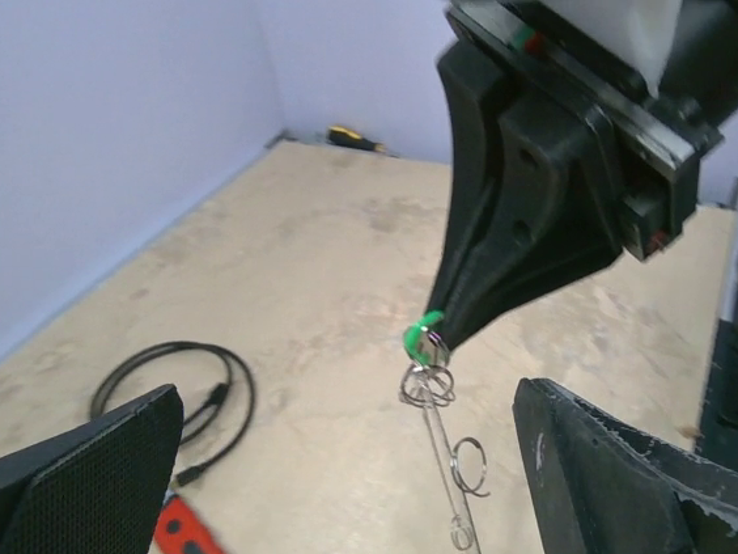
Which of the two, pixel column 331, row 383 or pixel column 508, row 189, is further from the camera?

pixel column 331, row 383

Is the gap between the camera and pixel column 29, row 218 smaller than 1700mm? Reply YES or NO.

YES

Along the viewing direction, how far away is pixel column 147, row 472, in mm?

115

